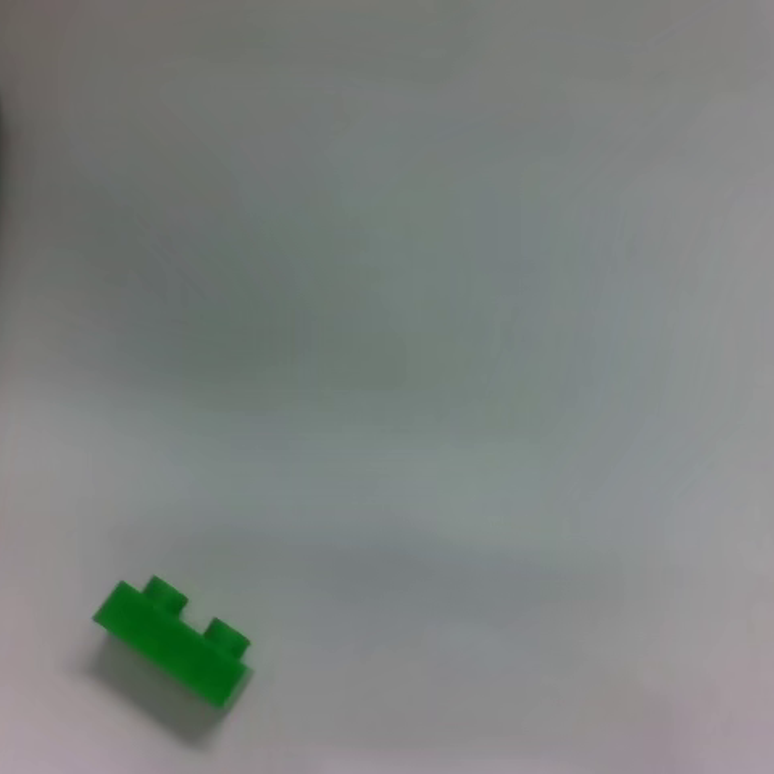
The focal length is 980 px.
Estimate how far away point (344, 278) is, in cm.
23.1
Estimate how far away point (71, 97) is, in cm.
25.0
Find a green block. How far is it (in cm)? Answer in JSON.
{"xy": [134, 616], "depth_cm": 19.7}
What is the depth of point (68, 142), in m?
0.246
